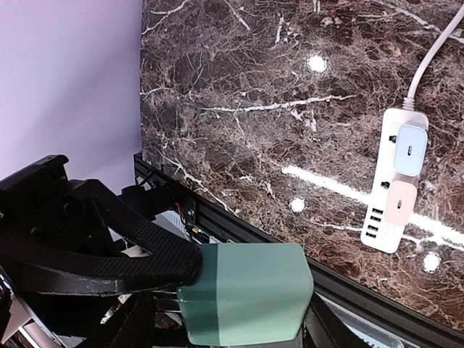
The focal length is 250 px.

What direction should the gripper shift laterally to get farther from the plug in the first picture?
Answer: Left.
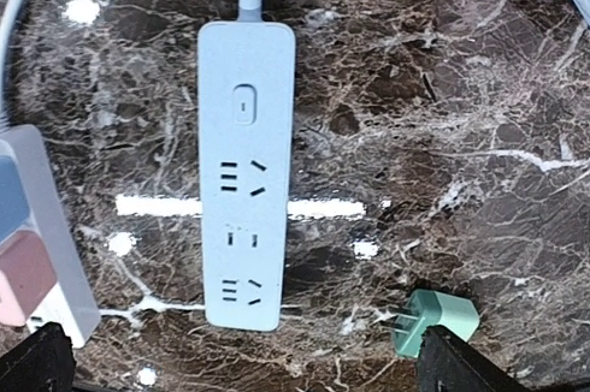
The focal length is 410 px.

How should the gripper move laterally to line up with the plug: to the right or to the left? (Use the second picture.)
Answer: Right.
